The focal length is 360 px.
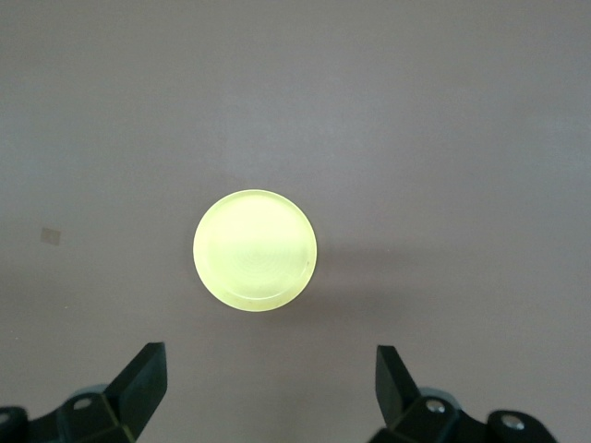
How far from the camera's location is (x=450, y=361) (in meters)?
0.562

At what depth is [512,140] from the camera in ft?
1.742

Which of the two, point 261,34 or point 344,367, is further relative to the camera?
point 344,367

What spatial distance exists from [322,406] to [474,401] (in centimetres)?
24.2

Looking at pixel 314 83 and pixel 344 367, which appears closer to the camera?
pixel 314 83

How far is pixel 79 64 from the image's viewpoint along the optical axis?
1.742 feet

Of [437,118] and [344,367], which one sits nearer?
[437,118]

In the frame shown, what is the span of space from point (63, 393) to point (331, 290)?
1.544ft

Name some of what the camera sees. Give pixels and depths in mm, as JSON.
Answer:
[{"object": "round pastel-yellow plate", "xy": [256, 250], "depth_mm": 552}]

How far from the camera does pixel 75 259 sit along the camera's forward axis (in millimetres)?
559

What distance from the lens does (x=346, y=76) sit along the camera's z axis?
52.6cm

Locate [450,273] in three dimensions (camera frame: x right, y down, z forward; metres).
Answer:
(0.236, 0.079, 0.551)

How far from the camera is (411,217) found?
544 millimetres

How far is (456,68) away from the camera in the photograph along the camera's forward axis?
52.2cm

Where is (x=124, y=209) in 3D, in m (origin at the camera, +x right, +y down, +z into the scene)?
(-0.269, -0.022, 0.550)

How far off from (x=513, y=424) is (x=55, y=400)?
70.6 centimetres

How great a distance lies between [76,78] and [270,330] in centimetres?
48.6

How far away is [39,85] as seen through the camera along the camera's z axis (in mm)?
535
